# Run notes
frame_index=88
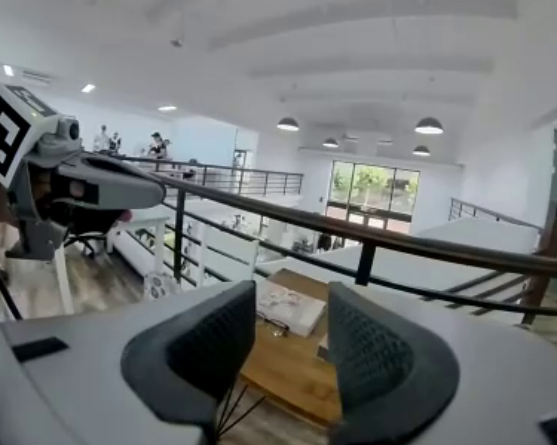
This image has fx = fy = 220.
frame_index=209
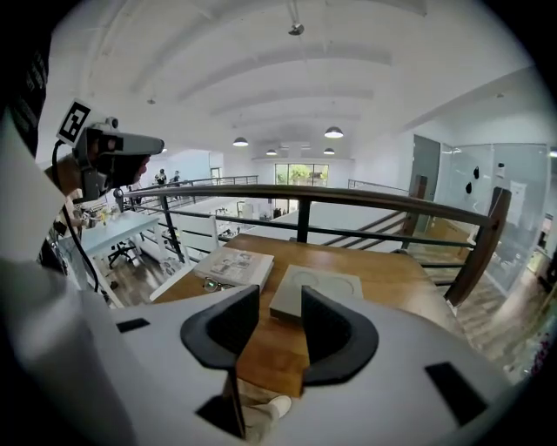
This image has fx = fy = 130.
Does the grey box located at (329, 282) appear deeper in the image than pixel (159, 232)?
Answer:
no
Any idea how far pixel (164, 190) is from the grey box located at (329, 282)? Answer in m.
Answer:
1.56
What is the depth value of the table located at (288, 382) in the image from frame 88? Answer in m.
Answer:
0.54
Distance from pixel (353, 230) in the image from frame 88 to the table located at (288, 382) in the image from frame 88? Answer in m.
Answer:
0.69
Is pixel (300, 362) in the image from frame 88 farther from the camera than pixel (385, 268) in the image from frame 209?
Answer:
yes
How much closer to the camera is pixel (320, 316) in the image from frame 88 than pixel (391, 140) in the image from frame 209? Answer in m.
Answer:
1.54
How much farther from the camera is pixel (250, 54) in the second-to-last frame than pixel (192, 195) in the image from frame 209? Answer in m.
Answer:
3.25
